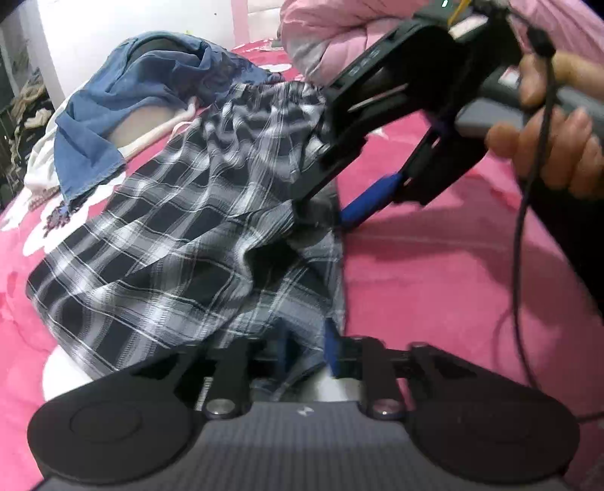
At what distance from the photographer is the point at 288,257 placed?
191 mm

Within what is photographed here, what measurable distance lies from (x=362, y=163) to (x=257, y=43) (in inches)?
51.88

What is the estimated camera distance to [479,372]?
66 millimetres

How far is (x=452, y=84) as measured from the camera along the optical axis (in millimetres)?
122

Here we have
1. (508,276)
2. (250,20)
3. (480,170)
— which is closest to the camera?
(508,276)

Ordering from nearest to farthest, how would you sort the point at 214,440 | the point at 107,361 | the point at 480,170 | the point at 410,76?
1. the point at 214,440
2. the point at 410,76
3. the point at 107,361
4. the point at 480,170

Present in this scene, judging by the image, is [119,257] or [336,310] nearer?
[336,310]

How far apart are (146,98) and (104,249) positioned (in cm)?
35.2

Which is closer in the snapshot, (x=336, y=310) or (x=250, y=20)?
(x=336, y=310)

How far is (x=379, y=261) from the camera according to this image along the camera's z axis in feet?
0.66

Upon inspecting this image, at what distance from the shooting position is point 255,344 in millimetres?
102

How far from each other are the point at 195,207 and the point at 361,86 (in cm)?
17.4

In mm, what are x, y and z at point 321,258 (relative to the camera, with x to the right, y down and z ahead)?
(12, -1, 190)

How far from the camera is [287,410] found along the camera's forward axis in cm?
5.8

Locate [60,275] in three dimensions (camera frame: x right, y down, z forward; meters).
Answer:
(-0.238, 0.015, 0.200)

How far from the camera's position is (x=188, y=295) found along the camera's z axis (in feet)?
0.57

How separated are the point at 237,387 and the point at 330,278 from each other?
12.3cm

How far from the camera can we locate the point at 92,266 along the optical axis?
0.20m

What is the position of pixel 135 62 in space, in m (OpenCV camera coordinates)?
(-0.323, -0.379, 0.370)

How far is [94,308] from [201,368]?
0.502ft

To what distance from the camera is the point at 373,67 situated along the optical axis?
0.12 m

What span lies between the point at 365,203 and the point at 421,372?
5.55 inches
